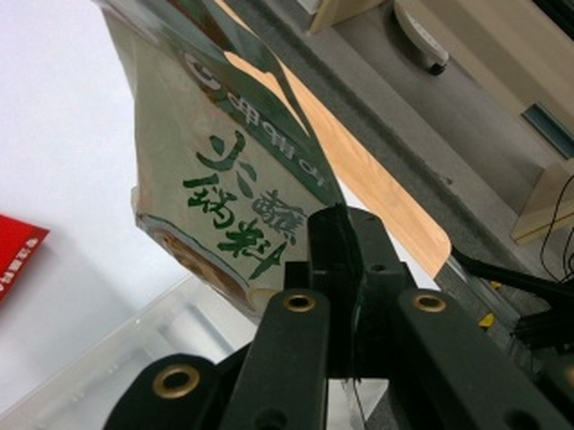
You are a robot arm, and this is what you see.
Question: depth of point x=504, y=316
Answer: 126.3 centimeters

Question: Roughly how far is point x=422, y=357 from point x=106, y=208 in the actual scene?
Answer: 32.3 centimeters

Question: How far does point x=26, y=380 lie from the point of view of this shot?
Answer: 26.2 centimeters

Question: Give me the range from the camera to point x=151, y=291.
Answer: 31.5 centimeters

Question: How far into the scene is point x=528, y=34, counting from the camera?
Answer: 109.1 centimeters

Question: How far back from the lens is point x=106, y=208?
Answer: 33.2 centimeters

